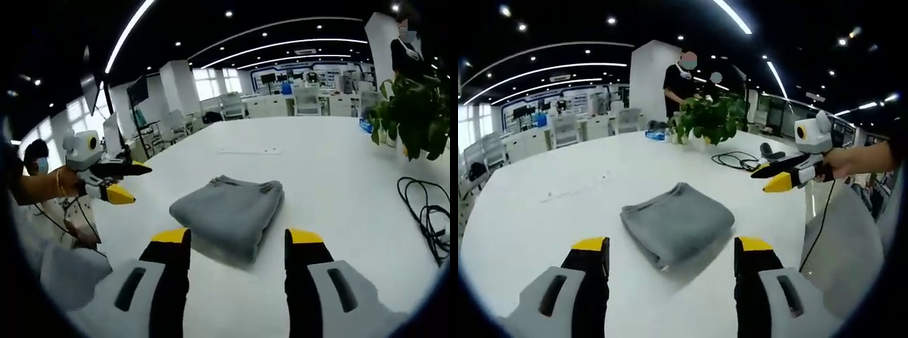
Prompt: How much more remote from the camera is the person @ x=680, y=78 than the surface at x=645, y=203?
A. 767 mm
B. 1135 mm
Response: B

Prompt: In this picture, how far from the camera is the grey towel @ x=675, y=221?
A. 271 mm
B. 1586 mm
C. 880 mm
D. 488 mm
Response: A

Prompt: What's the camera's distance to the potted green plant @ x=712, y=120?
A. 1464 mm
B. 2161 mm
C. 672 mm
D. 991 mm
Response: C

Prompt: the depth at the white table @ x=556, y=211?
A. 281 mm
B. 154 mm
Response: A

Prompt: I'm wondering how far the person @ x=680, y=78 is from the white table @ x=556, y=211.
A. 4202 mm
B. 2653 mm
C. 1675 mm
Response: C

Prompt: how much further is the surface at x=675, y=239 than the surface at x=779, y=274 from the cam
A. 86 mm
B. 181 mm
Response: B

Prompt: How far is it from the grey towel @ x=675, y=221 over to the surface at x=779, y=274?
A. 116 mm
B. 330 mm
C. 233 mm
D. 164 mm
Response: C

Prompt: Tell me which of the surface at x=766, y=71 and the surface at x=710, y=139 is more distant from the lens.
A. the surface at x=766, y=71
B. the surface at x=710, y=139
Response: A

